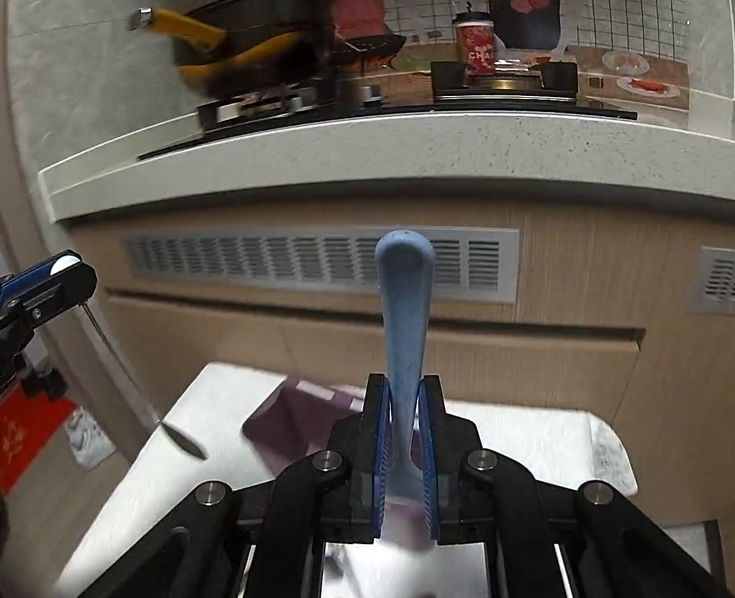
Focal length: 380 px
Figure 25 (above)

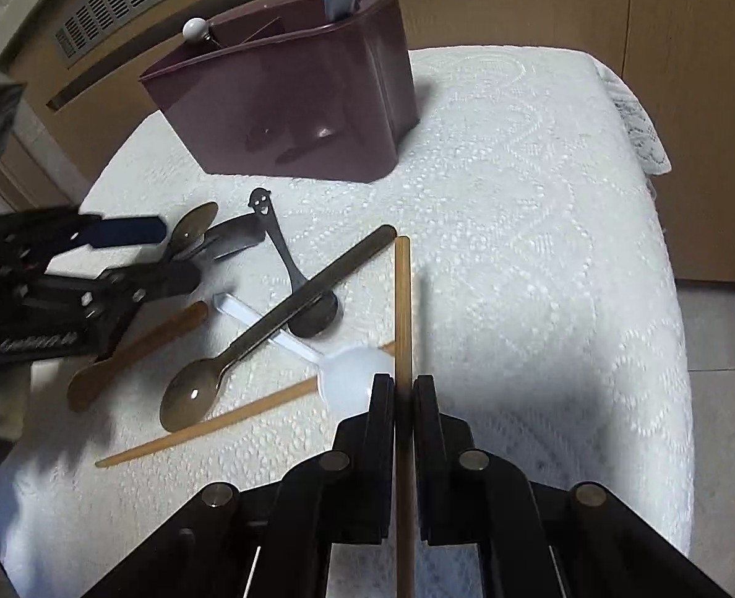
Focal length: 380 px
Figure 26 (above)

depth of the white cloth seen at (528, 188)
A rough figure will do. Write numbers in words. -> Nineteen centimetres.
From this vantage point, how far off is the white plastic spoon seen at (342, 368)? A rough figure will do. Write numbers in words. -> Seventeen centimetres.
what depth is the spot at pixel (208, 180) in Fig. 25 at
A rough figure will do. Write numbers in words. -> Thirty-eight centimetres.
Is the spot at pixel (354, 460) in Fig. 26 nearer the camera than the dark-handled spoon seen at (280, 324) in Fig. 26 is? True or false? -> True.
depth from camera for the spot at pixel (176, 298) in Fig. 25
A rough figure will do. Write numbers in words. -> Fifty-seven centimetres.
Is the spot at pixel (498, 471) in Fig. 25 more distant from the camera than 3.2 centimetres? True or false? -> True.
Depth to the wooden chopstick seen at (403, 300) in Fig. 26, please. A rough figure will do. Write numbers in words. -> Fourteen centimetres.
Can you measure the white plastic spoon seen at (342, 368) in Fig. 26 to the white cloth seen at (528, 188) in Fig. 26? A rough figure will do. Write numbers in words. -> Fourteen centimetres.
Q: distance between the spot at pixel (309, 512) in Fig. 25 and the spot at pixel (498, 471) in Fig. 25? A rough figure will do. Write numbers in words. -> Four centimetres.
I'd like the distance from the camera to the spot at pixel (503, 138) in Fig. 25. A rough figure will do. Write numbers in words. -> Twenty-six centimetres.
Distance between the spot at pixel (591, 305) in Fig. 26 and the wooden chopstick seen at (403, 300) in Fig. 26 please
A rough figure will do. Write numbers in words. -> Nine centimetres.
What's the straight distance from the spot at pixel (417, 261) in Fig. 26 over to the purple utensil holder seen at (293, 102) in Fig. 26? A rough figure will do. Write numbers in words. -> Eleven centimetres.
